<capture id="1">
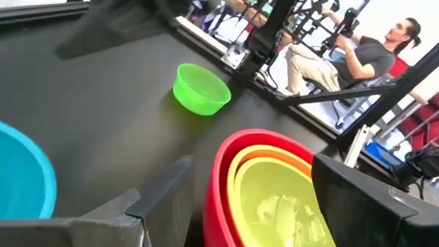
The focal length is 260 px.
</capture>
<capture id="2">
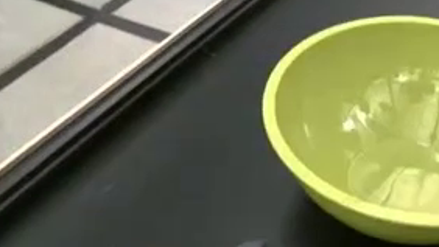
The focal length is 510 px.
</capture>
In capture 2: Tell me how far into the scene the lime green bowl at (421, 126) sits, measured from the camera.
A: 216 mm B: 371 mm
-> B: 371 mm
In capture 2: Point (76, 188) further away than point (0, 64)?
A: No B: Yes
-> A: No
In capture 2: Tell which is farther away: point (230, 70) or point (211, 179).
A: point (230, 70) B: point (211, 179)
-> A: point (230, 70)
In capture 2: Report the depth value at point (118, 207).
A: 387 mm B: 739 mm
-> A: 387 mm
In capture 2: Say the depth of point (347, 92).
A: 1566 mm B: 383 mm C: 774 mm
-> B: 383 mm
